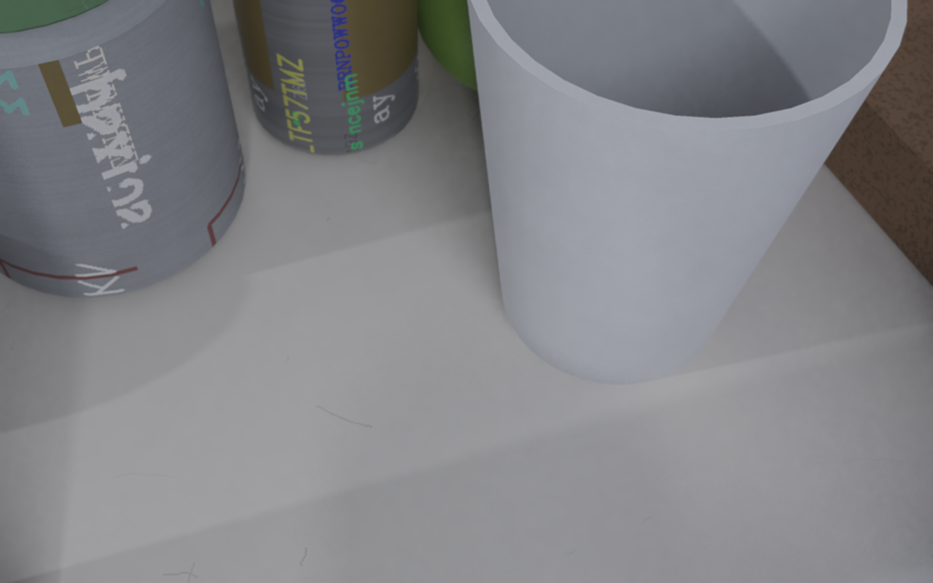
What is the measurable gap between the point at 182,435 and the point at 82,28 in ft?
0.345

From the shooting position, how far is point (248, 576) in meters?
0.256

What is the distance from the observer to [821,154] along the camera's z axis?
214 millimetres

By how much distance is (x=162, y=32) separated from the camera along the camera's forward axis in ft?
0.797

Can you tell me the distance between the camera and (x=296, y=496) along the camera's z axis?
26.8cm

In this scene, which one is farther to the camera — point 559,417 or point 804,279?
point 804,279

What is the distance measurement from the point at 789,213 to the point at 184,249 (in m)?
0.159

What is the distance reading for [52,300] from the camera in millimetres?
300

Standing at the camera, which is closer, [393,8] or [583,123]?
[583,123]

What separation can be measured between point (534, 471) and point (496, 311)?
5.0cm

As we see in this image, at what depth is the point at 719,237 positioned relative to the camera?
8.84 inches

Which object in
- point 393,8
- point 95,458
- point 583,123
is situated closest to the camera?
point 583,123

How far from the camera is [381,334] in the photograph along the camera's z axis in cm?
29.6

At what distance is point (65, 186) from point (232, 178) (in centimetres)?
5.4

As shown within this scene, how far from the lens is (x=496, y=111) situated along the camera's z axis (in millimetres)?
222

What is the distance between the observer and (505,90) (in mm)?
210

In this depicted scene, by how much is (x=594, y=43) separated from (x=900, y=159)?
0.097 metres

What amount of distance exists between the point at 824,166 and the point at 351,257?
150 millimetres

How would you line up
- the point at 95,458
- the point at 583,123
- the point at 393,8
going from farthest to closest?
the point at 393,8
the point at 95,458
the point at 583,123

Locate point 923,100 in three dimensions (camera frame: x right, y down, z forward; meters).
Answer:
(0.131, -0.054, 0.307)

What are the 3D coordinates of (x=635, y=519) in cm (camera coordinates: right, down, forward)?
(4.2, 5.7, 26.6)

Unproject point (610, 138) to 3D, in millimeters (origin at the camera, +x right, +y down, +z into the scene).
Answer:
(27, -28, 198)

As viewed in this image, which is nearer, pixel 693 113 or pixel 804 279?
pixel 693 113
